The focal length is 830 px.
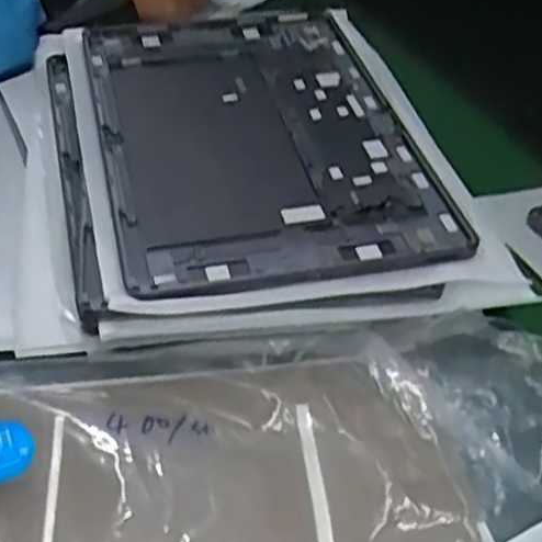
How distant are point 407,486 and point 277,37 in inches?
12.90

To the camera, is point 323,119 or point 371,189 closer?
point 371,189

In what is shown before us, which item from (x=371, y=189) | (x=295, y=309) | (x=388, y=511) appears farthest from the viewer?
(x=371, y=189)

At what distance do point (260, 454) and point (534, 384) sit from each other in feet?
0.40

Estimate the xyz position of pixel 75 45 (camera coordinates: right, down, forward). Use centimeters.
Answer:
(-12.5, -14.4, 53.1)

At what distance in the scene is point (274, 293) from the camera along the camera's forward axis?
0.36 m

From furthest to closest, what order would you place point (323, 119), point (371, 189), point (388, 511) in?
point (323, 119) → point (371, 189) → point (388, 511)

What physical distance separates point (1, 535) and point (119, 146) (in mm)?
223

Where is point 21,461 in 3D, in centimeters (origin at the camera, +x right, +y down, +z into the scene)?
(-9.7, 7.4, 32.0)

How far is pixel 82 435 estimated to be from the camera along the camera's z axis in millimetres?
324

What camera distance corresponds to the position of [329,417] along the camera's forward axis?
36.5 cm

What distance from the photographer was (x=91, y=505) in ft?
1.00

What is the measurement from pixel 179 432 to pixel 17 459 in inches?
2.52

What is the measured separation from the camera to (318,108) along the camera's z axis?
48.8cm

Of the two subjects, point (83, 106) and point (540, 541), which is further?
point (83, 106)

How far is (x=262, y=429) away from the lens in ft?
1.16

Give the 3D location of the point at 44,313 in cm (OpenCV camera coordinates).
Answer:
(-10.2, 1.9, 37.2)

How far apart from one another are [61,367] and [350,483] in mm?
137

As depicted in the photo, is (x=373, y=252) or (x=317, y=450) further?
(x=373, y=252)

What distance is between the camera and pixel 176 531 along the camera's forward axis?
11.90 inches

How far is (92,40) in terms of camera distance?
529mm

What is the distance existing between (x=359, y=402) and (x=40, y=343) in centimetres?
14.3

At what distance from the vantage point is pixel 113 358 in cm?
37.0
